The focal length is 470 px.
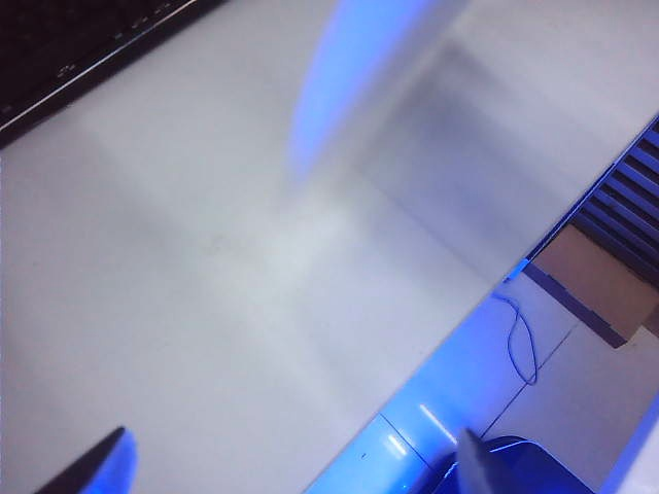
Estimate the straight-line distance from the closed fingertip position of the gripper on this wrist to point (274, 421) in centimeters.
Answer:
17.2

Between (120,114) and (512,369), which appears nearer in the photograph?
(120,114)

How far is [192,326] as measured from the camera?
0.913 feet

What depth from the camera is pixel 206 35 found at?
0.40 m

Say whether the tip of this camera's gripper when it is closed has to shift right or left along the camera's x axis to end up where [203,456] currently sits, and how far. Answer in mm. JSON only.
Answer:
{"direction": "left", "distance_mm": 61}

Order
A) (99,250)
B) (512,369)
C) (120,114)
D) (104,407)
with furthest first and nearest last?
(512,369) → (120,114) → (99,250) → (104,407)

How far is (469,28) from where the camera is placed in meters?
0.43

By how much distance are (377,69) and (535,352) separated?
0.97 meters

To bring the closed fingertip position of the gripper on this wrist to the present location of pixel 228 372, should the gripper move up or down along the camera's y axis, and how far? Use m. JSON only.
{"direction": "down", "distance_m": 0.033}

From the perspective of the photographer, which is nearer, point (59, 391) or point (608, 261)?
point (59, 391)

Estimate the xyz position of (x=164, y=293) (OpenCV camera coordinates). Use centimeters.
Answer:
(-10.7, 2.8, 28.7)

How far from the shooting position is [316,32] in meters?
0.41

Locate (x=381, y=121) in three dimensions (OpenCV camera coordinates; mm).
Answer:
(34, -99, 366)

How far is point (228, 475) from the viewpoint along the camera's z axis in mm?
241

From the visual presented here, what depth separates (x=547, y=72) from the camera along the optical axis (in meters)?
0.40

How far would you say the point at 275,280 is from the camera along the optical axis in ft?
0.97

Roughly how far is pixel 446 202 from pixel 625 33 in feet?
0.90

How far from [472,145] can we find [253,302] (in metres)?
0.20

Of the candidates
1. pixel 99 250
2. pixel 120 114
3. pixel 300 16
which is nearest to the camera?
pixel 99 250

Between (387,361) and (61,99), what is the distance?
0.30 m

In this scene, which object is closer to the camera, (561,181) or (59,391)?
(59,391)

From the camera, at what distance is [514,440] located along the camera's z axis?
1044mm

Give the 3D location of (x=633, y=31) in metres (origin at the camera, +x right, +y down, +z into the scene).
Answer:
(0.278, -0.204, 0.439)

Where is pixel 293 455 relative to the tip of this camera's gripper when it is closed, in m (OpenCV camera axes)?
(-0.014, 0.072, 0.153)

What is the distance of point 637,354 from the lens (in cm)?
116.4

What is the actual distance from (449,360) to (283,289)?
922mm

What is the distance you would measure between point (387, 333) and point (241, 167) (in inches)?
6.24
